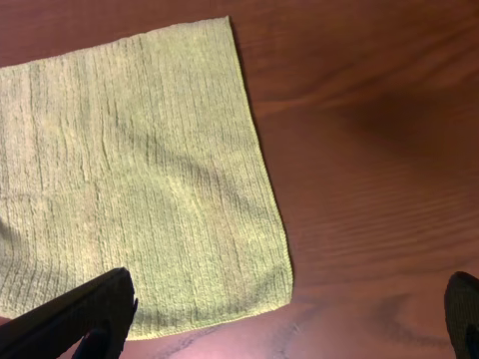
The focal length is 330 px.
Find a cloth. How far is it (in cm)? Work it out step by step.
Pixel: (120, 171)
Opposite edges: (74, 52), (144, 338)
Size in the image = sqrt((144 - 74)^2 + (338 - 52)^2) = 294 px
Physical size: about 30.3 cm
Depth = focal length * physical size / size in the image = 330 * 30.3 / 294 = 34.0 cm
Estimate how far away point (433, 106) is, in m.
0.302
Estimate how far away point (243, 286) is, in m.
0.290
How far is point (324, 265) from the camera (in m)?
0.287
